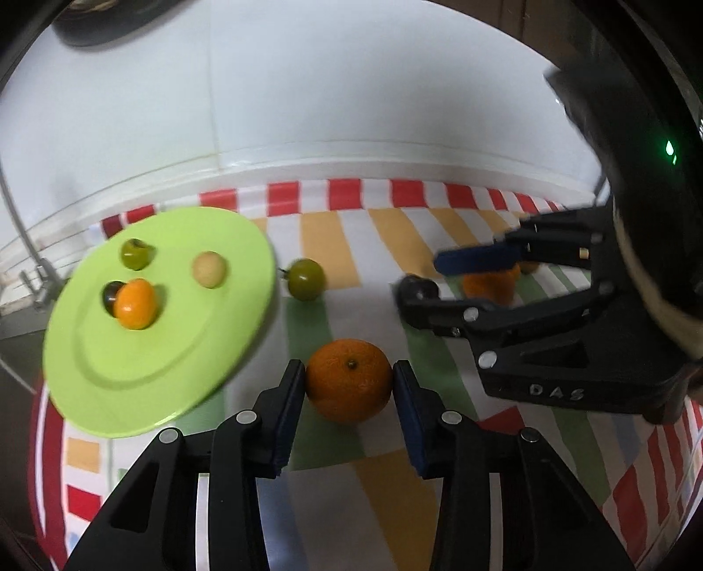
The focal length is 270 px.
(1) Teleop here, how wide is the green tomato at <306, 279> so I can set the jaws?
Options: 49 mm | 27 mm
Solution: 27 mm
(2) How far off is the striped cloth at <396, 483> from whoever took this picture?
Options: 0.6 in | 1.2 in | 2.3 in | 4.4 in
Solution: 4.4 in
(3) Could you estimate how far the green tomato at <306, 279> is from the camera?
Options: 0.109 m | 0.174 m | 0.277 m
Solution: 0.174 m
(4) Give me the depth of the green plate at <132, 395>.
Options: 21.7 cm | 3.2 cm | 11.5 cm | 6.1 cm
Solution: 11.5 cm
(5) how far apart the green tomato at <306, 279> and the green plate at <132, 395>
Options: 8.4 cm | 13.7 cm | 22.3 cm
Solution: 13.7 cm
